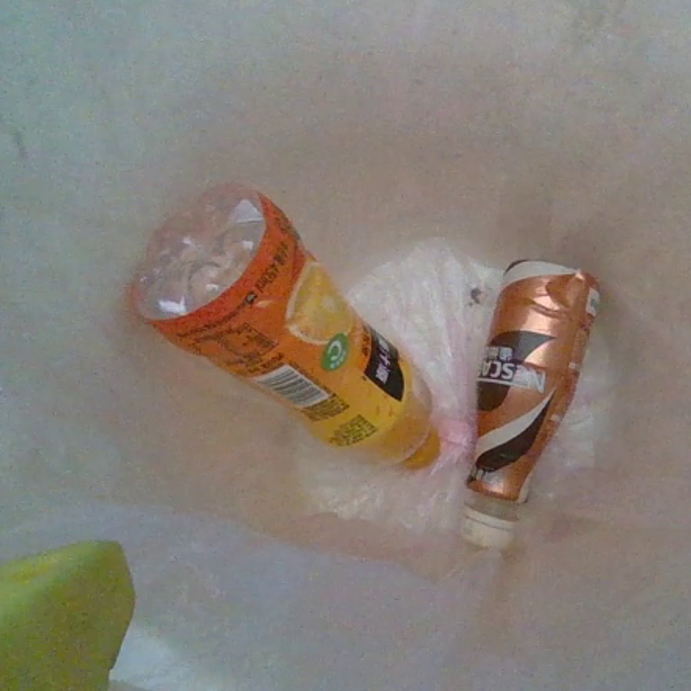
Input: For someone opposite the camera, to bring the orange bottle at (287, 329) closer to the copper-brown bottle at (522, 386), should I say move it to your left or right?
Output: left
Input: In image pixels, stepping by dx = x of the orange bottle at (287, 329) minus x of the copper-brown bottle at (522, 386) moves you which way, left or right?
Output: left
